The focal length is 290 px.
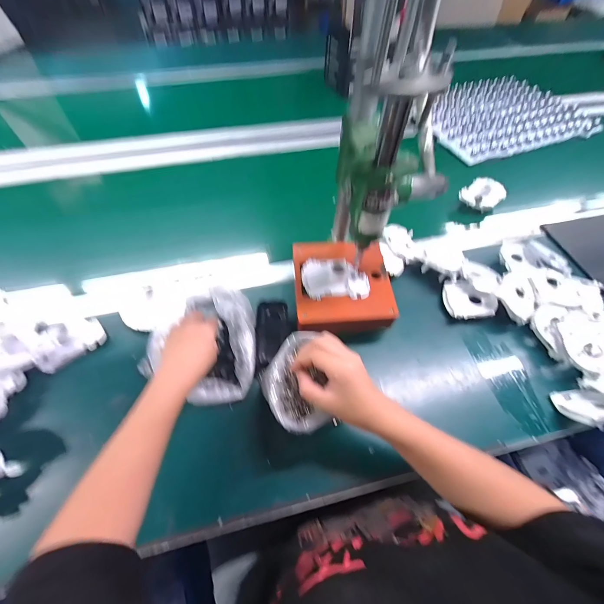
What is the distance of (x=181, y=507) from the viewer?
1.208ft

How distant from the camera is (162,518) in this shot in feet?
1.178

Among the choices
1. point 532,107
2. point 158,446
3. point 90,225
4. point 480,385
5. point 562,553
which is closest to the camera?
point 562,553

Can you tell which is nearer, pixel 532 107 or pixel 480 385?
pixel 480 385

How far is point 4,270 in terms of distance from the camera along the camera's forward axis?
1359 mm

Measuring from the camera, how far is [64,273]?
155.1cm

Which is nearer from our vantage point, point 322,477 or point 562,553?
point 562,553

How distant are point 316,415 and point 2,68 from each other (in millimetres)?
1690

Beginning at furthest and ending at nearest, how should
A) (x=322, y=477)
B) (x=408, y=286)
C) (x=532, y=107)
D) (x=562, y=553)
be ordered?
(x=532, y=107) > (x=408, y=286) > (x=322, y=477) > (x=562, y=553)

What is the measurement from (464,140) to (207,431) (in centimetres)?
92.1

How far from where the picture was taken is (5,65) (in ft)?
3.604

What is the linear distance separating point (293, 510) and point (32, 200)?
68.53 inches

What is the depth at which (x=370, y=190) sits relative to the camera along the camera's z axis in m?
0.319

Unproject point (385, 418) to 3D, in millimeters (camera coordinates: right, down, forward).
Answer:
(89, 124, 313)

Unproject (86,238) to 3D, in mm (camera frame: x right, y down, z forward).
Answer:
(-1176, -346, 1591)

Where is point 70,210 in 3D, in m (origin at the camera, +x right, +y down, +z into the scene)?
(-1.189, -0.470, 1.504)

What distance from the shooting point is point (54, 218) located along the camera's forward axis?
1.447 meters

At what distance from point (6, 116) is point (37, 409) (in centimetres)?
133.6

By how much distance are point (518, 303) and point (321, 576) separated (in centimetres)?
48.9

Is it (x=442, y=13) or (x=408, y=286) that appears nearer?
(x=408, y=286)

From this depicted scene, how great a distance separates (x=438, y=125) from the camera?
0.828 m

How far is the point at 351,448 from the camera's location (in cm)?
39.7

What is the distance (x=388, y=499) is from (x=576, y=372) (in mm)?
333
